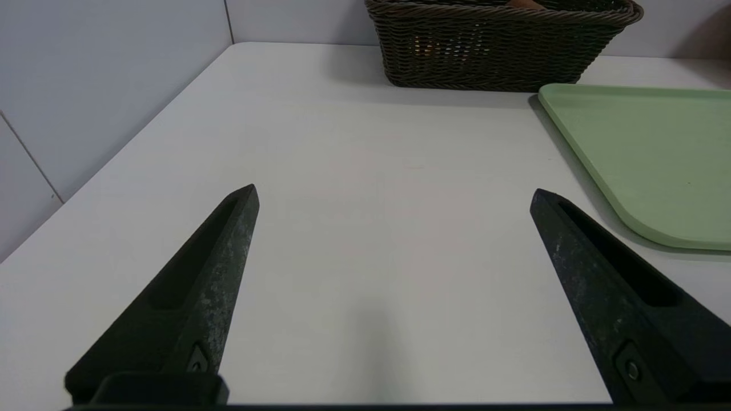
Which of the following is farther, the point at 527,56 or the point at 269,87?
the point at 269,87

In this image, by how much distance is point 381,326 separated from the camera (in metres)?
0.206

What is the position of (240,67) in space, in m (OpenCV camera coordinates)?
(-0.174, -0.196, 0.510)

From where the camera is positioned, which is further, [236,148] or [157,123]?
[157,123]

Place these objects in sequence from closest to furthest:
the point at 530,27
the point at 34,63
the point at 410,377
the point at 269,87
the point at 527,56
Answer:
the point at 410,377, the point at 34,63, the point at 530,27, the point at 527,56, the point at 269,87

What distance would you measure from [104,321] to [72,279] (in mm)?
45

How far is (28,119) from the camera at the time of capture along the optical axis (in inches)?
10.04

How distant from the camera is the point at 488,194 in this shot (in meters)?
0.298

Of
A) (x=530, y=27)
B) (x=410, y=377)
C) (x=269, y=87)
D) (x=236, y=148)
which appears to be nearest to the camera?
(x=410, y=377)

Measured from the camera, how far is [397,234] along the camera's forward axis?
0.261m

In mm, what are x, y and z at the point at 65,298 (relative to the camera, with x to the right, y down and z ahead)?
(-178, 54, 217)

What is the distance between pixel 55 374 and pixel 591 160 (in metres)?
0.413

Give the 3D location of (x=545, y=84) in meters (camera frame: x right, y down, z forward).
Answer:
(0.221, -0.150, 0.447)

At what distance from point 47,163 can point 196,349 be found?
0.292 metres

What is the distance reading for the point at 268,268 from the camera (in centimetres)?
23.7

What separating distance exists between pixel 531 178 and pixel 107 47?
1.285ft

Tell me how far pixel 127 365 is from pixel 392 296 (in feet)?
0.565

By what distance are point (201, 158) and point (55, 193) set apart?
11.0 centimetres

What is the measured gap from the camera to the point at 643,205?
285mm

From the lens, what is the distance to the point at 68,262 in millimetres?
239

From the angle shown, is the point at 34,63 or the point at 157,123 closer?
the point at 34,63

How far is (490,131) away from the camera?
0.378 meters

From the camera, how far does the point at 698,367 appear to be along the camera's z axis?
0.061 meters
